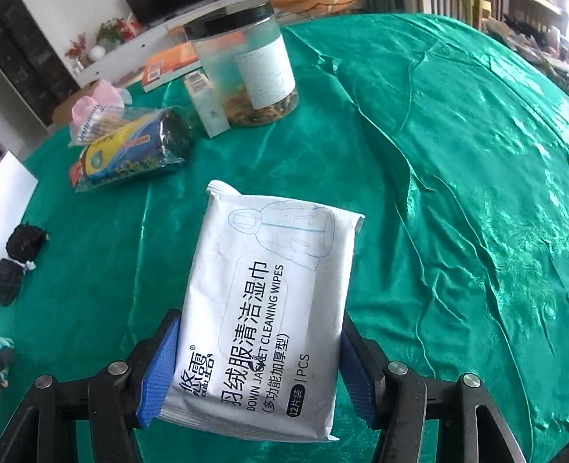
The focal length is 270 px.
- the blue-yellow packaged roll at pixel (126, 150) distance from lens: 20.8 centimetres
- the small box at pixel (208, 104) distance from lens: 22.1 centimetres
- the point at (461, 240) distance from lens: 15.0 centimetres
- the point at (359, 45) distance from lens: 30.7 centimetres
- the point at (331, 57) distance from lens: 29.4 centimetres
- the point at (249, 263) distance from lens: 11.1 centimetres
